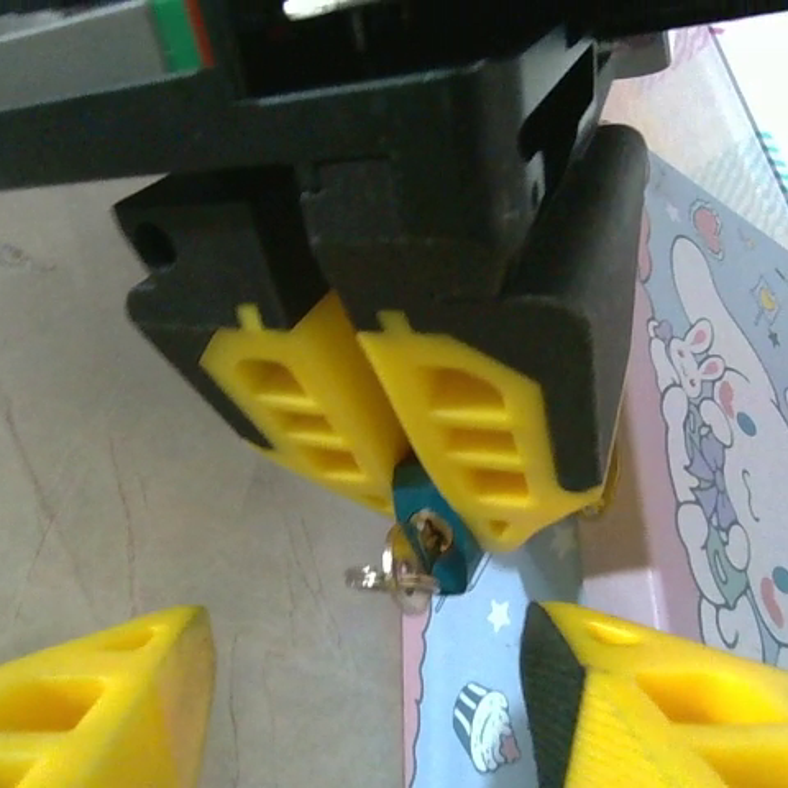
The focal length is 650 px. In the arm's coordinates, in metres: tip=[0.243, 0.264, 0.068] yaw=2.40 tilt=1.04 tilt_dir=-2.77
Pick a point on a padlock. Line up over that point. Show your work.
Padlock: pixel (427, 526)
Where the gripper would land: (204, 656)
Error right in the image: about 0.014 m
Error up in the image: about 0.019 m
Image right, in the arm's axes = (cos(yaw), sin(yaw)) = (cos(2.40), sin(2.40)) = (-0.737, 0.675)
Image up, in the arm's axes = (-sin(yaw), cos(yaw)) = (-0.675, -0.737)
Move = error right * image right + error up * image up = 0.014 * (-0.737, 0.675) + 0.019 * (-0.675, -0.737) = (-0.023, -0.005) m
Target = tip + move = (0.243, 0.264) + (-0.023, -0.005) = (0.220, 0.259) m
Distance to move = sqrt((-0.023)^2 + (-0.005)^2) = 0.024 m
Lined up before moving (within 0.02 m)? 0.024 >= 0.02, so no
